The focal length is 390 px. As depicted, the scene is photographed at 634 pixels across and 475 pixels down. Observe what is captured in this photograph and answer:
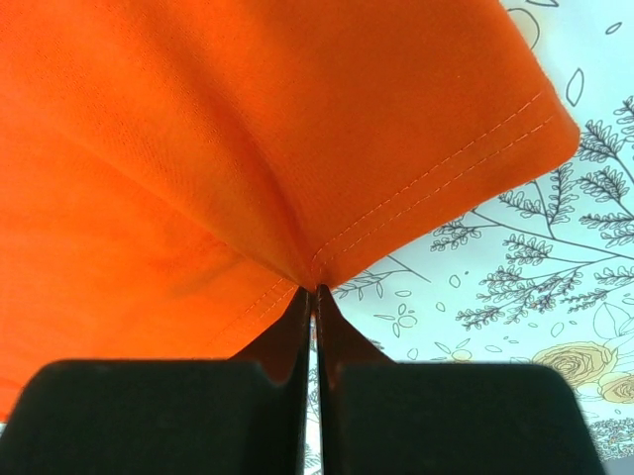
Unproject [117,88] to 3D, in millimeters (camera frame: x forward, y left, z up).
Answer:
(104, 54, 41)

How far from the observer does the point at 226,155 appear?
0.378 feet

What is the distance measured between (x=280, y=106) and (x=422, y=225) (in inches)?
2.33

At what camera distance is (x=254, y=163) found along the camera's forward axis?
119 millimetres

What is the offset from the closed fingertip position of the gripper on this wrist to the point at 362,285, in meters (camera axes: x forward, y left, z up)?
(0.008, -0.019, 0.002)

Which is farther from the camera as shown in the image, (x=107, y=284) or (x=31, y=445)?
(x=107, y=284)

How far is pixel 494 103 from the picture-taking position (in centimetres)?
10.4

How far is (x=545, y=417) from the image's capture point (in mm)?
31

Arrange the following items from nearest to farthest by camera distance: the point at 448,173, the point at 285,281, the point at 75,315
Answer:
the point at 448,173 < the point at 285,281 < the point at 75,315

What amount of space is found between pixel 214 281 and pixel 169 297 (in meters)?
0.024

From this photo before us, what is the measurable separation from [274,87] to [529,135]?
0.238 ft

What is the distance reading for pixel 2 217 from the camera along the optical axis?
0.141 meters

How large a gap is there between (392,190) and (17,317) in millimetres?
179

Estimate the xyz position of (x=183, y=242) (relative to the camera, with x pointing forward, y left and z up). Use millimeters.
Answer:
(143, 49, 0)

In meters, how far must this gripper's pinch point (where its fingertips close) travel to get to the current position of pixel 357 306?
0.026

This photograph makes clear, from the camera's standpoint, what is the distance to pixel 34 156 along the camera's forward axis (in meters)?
0.124

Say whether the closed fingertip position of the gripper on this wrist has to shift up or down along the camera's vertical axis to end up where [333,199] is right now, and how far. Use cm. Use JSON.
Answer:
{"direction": "up", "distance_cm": 3.3}

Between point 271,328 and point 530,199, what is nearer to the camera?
point 271,328

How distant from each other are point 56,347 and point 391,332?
16.5 cm

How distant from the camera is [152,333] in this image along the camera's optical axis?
0.181 m

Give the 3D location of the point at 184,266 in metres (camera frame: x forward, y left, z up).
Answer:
(0.151, 0.051, -0.010)

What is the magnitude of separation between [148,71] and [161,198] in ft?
0.133

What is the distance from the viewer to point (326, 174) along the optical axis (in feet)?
0.399

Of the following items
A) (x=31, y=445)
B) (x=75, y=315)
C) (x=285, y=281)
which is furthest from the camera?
(x=75, y=315)

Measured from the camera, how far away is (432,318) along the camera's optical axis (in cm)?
16.7

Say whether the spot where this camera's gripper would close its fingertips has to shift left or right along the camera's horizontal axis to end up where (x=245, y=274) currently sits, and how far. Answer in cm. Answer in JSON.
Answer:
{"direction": "left", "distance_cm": 2.7}
